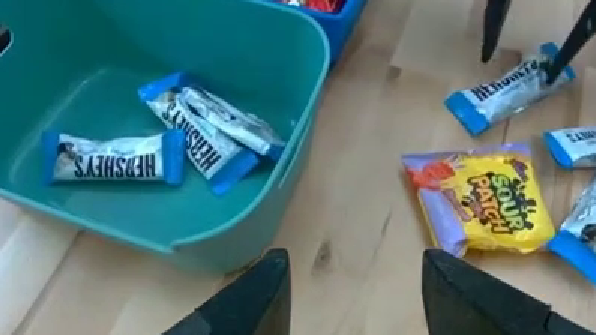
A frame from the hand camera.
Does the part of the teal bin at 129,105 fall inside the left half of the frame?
yes
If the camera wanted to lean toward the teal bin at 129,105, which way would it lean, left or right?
left
